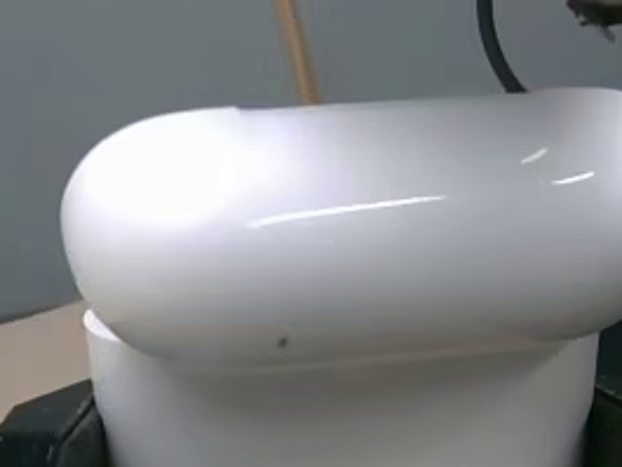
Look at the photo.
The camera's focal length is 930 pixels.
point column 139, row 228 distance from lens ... 7.1 centimeters
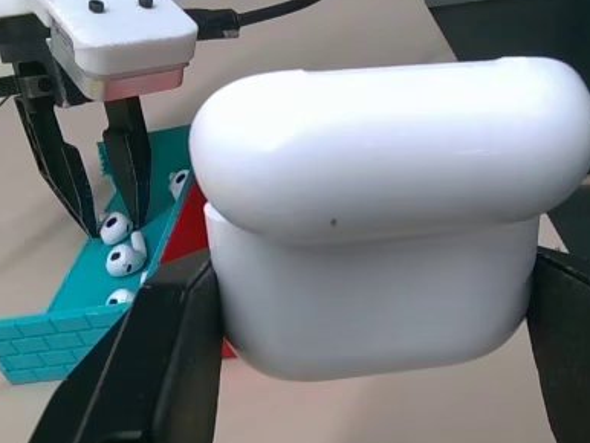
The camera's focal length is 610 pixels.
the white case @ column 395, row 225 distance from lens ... 7.3 centimeters
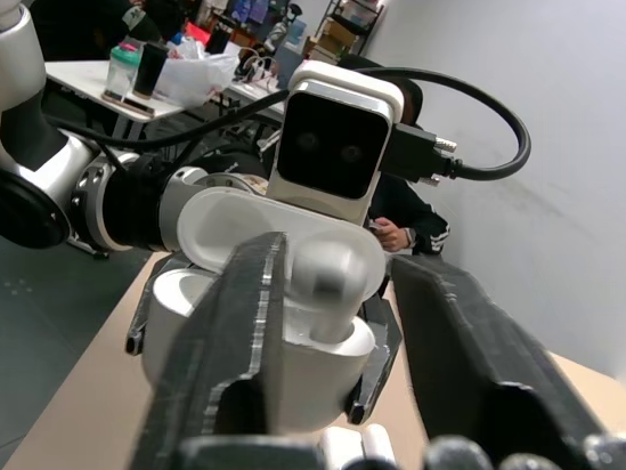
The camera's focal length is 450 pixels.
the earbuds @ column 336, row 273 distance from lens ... 10.8 centimeters
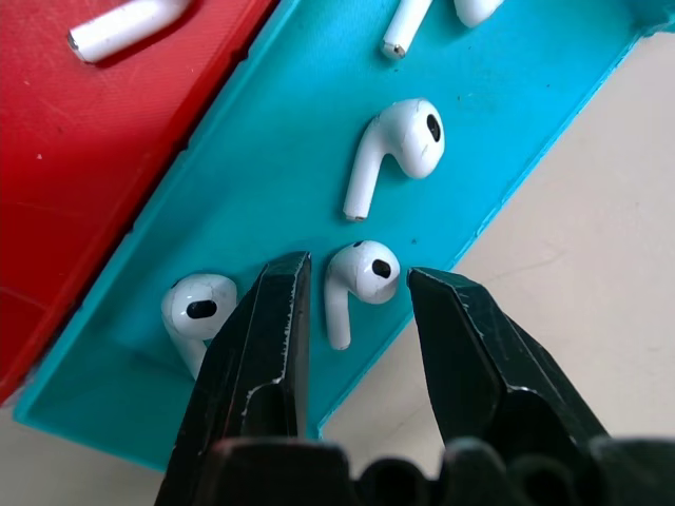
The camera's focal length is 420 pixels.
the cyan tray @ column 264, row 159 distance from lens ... 9.4 centimeters
